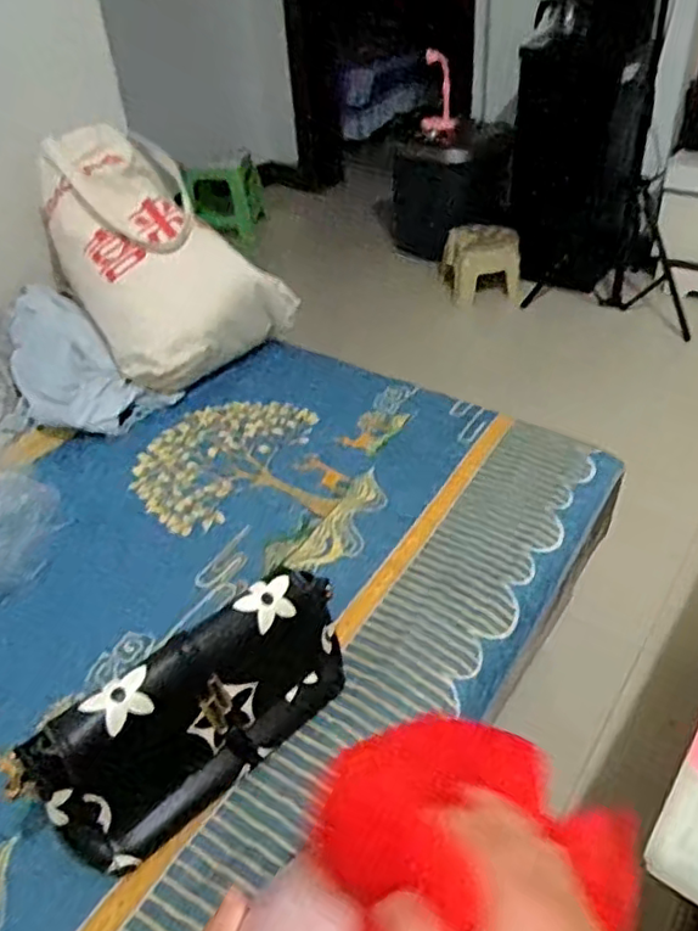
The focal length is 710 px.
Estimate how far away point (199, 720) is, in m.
0.606
